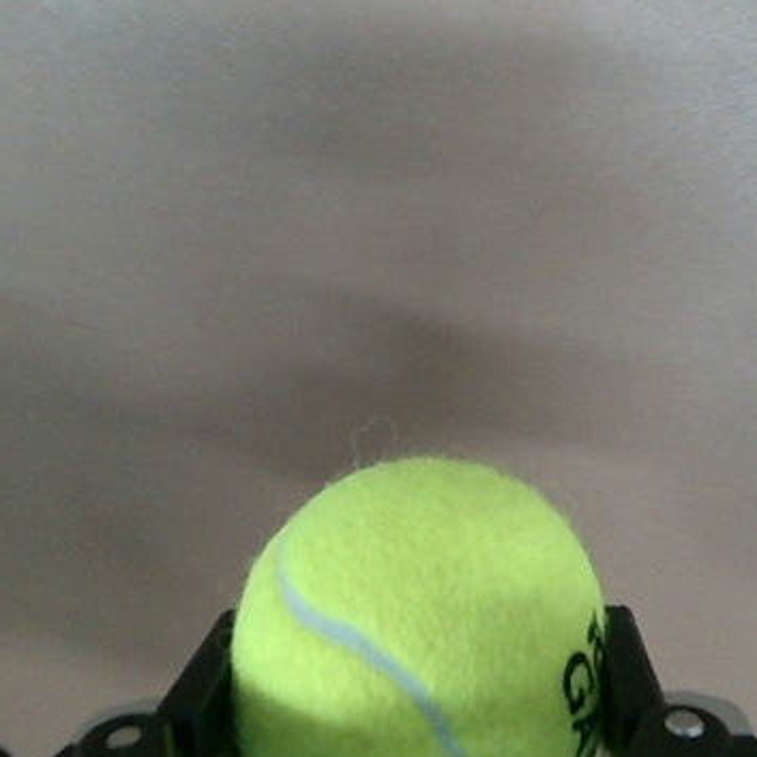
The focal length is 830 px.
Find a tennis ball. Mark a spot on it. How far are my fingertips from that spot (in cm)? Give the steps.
Where the fingertips would meet: at (426, 642), depth ~ 16.4 cm
Tennis ball: at (417, 652), depth ~ 11.4 cm
Forward = object depth - fingertip depth = 11.4 - 16.4 = -5.0 cm
Right of the fingertips ~ 0.2 cm
Down from the fingertips ~ -1.7 cm
Distance = sqrt(forward**2 + right**2 + down**2) = sqrt((-5.0)**2 + 0.2**2 + (-1.7)**2) = 5.3 cm
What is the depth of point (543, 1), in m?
0.236
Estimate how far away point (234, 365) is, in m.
0.285
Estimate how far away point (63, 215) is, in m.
0.279
